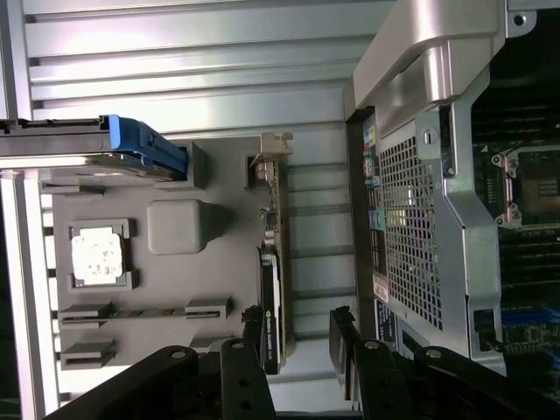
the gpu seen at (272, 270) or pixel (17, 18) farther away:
pixel (17, 18)
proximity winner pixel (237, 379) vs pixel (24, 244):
pixel (237, 379)
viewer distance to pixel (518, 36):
0.160 m
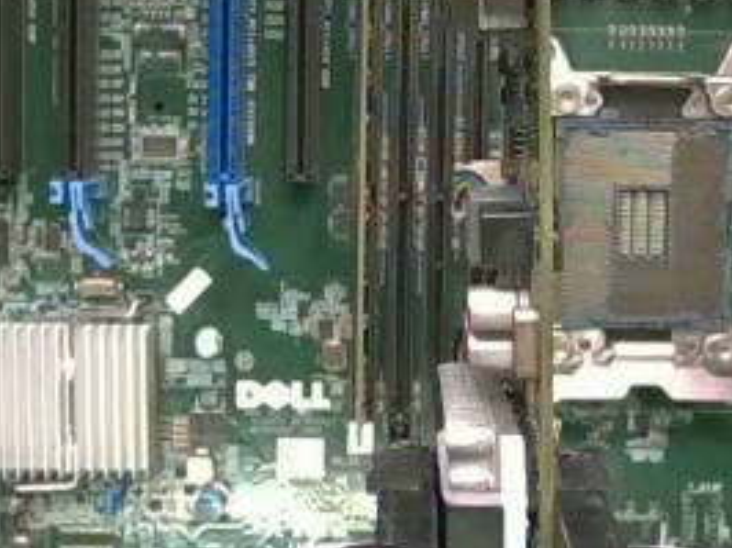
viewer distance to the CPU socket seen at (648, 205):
0.300 m
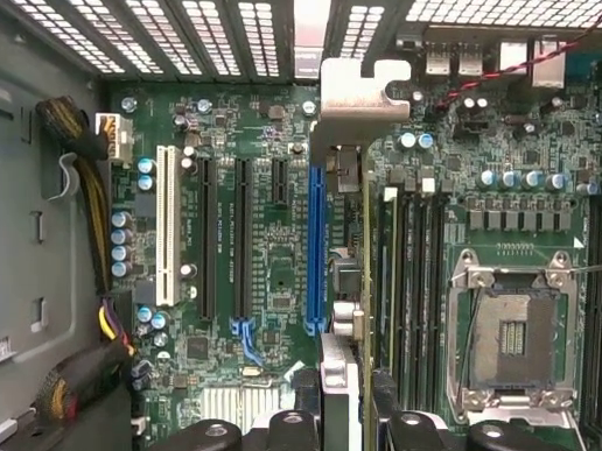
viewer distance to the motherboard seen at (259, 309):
0.261 m
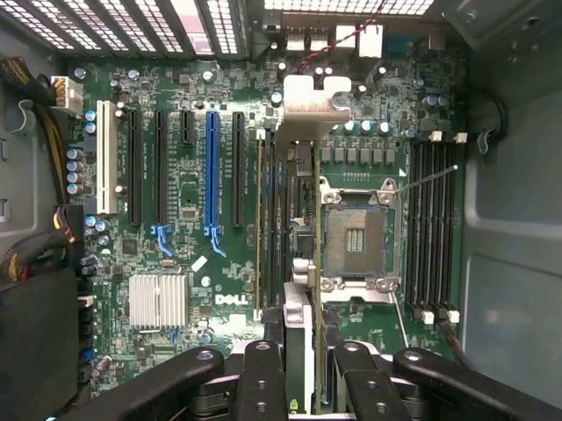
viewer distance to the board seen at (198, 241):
0.279 m
